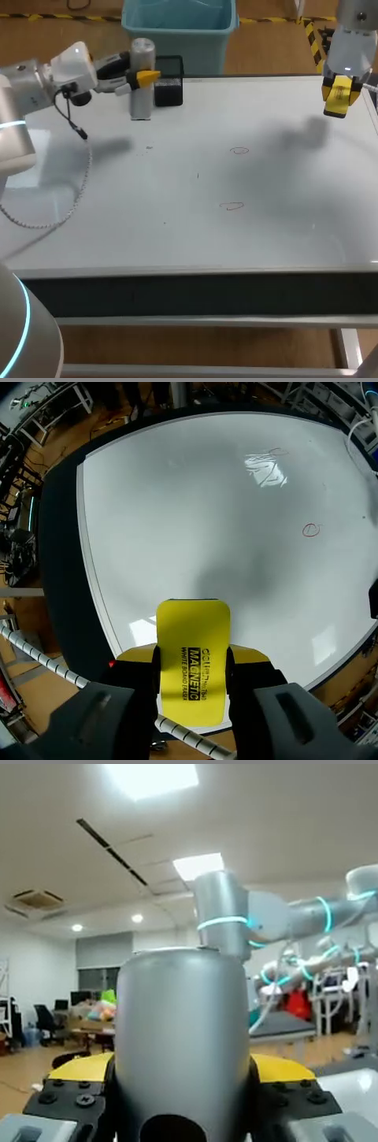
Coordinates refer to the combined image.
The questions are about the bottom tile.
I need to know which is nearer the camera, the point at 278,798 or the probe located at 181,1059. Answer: The probe located at 181,1059.
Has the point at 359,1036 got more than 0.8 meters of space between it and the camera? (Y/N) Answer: Y.
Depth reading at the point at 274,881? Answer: About 3.81 meters.
